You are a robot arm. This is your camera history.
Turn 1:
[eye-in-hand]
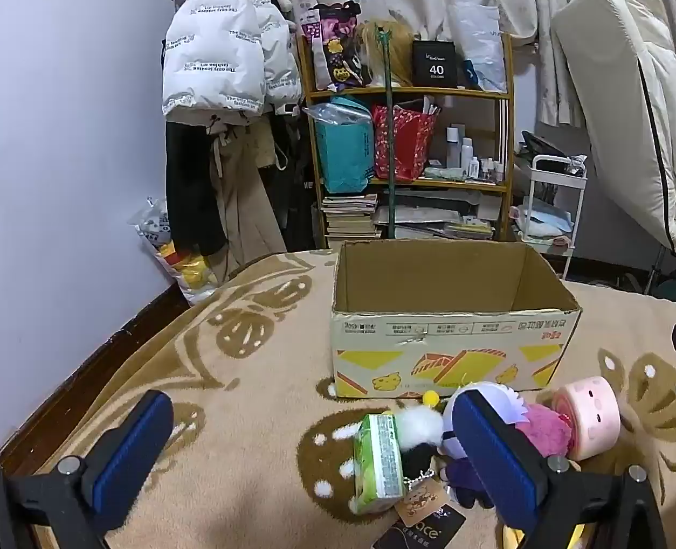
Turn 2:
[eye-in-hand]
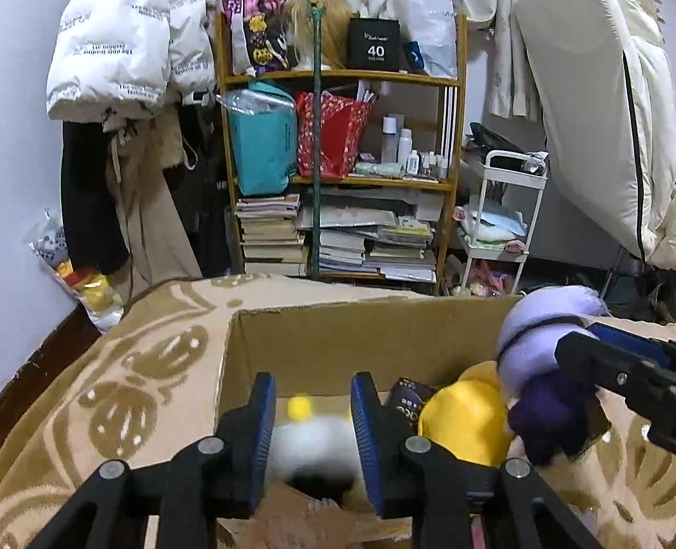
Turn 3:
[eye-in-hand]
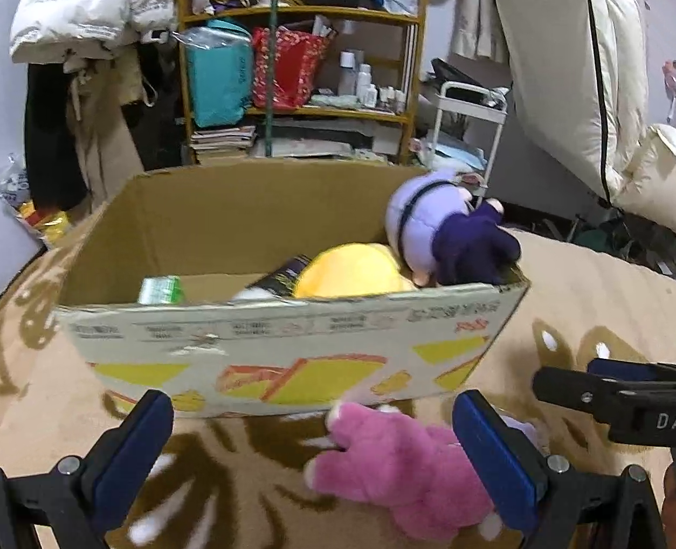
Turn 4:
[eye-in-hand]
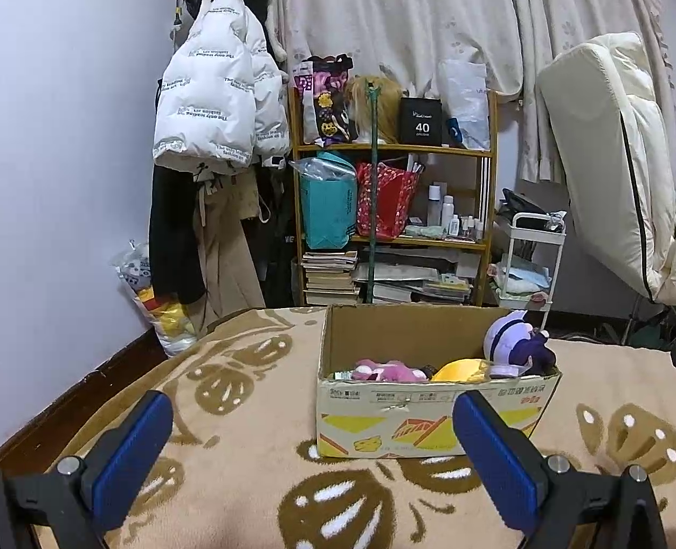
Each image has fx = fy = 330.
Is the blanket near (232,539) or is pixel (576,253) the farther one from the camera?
pixel (576,253)
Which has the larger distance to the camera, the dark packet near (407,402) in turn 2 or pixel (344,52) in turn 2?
pixel (344,52) in turn 2
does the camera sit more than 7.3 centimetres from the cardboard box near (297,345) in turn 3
yep
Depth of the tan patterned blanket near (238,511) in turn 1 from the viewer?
~22 centimetres
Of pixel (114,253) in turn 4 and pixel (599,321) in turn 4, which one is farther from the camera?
pixel (599,321) in turn 4
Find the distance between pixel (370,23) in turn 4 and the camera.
~104 centimetres
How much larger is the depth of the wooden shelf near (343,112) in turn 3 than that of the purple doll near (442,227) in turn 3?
~70 centimetres
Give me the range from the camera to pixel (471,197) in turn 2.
~98 centimetres
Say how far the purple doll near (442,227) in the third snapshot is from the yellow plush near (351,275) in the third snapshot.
~6 centimetres
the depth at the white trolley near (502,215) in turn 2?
~92 centimetres
